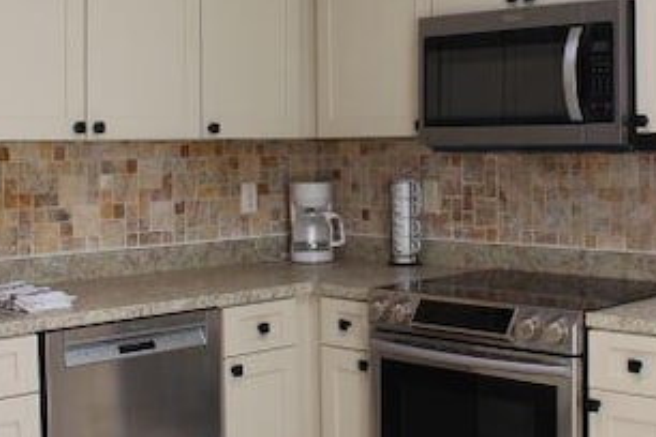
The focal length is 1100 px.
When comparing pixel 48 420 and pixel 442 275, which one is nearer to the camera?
pixel 48 420

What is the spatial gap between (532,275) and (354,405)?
2.31 feet

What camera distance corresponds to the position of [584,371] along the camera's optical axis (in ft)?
9.36

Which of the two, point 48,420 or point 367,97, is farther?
point 367,97

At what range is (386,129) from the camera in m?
3.77

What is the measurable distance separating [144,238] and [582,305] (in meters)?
1.66

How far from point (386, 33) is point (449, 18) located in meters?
0.33

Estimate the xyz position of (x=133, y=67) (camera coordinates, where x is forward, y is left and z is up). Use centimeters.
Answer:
(351, 61, 48)

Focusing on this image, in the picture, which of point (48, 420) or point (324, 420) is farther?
point (324, 420)

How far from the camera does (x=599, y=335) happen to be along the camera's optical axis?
2814 millimetres

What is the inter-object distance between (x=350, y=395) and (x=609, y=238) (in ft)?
3.16

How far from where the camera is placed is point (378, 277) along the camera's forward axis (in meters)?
3.67

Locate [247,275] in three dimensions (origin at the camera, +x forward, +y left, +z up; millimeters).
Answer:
(3800, 270, -190)

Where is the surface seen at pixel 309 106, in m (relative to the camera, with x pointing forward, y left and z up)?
(4.03, 0.07, 0.41)

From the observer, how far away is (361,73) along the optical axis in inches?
151

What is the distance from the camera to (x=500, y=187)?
378 centimetres

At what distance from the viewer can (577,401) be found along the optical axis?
2.85m

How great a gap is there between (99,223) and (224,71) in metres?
0.66

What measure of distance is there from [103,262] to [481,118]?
136 centimetres

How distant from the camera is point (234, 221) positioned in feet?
13.7

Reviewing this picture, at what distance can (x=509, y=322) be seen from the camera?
9.76 ft
